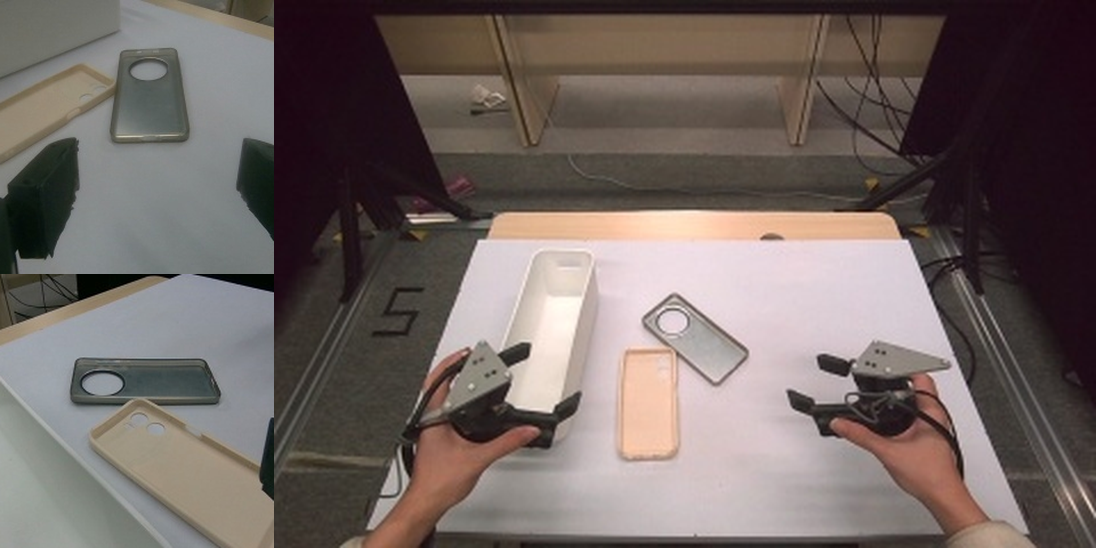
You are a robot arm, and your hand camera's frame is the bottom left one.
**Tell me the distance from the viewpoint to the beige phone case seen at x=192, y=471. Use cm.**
The beige phone case seen at x=192, y=471 sits about 25.1 cm away.

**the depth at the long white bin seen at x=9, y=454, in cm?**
The depth is 24.9 cm.

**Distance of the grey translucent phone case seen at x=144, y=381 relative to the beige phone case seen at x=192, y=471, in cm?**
13.2 cm

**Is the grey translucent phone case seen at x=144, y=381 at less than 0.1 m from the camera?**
no

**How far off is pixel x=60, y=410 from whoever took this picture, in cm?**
It's 30.2 cm away.

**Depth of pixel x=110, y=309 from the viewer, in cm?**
The depth is 51.4 cm.

